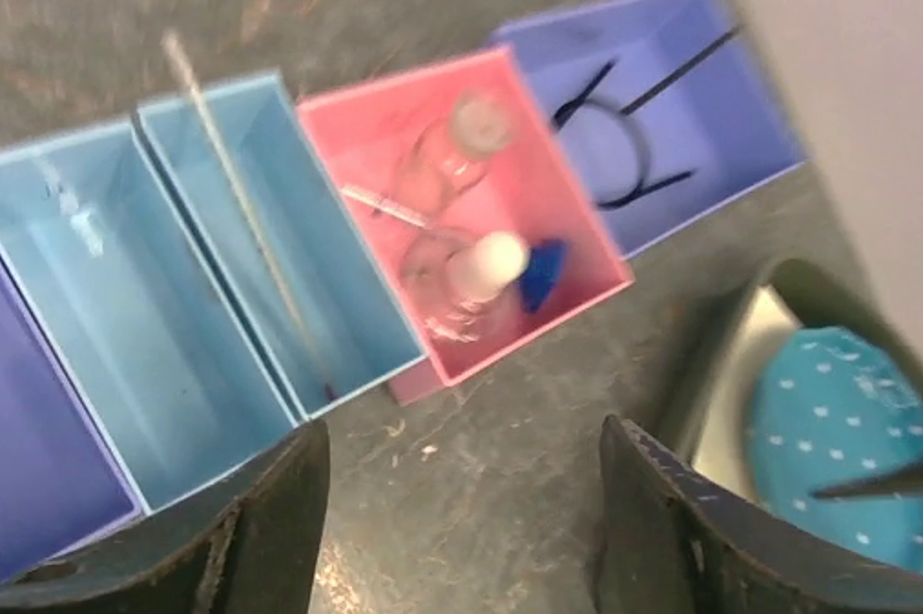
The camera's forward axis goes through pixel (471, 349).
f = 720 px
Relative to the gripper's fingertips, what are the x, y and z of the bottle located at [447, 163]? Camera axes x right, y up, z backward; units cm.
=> [-1.2, 12.8, -27.2]
